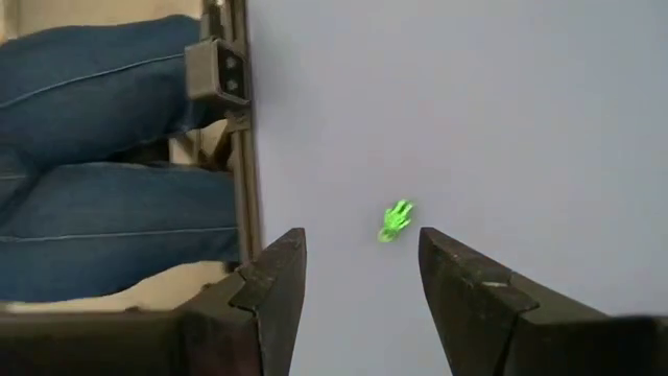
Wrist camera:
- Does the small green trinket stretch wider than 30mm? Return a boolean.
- false
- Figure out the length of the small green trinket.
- about 33mm
